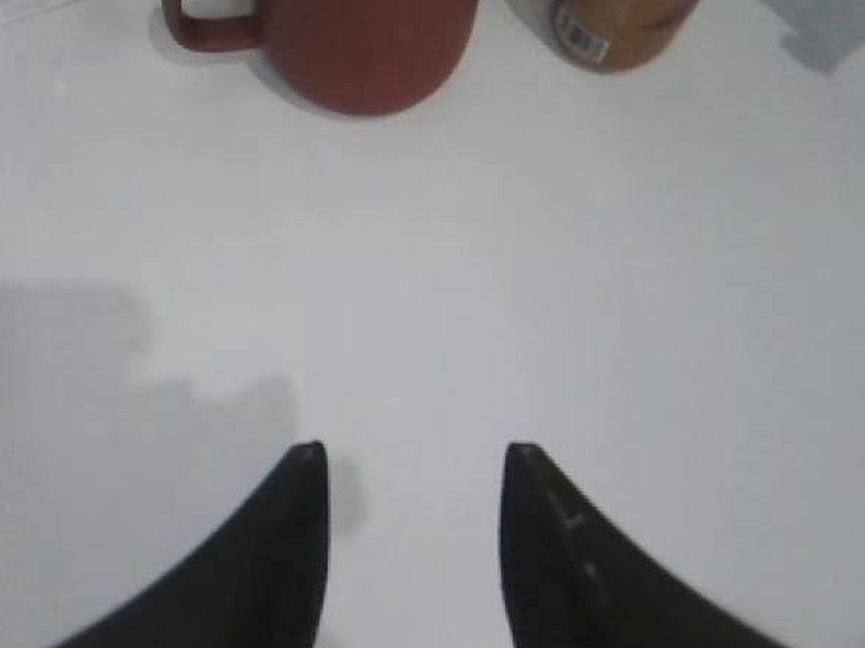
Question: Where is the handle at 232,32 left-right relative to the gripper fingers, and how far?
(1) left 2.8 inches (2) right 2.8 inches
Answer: 1

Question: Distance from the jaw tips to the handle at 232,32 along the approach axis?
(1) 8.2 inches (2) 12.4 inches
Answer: 1

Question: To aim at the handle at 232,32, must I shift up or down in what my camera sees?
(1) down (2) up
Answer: 2

